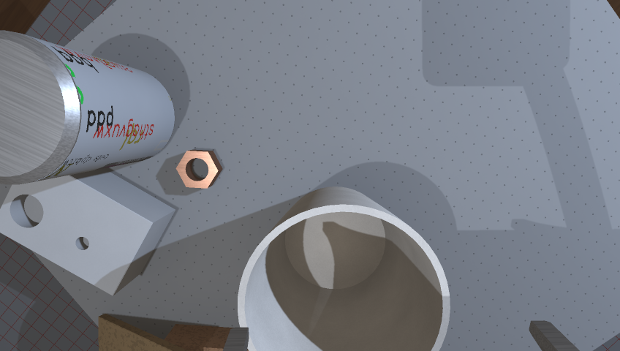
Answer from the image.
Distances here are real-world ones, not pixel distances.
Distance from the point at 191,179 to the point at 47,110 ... 12.0cm
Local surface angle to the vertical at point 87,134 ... 0°
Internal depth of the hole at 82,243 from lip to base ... 0.8cm
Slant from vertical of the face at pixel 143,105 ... 0°
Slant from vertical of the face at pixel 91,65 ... 0°
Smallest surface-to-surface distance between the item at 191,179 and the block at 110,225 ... 2.3cm
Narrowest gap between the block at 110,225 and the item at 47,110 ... 1.1cm
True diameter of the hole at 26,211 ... 2.2cm
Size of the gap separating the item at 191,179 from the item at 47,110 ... 1.7cm
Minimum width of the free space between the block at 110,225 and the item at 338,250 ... 7.6cm
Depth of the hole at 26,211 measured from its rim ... 1.3cm
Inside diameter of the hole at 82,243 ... 0.9cm
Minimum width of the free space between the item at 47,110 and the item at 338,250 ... 9.1cm
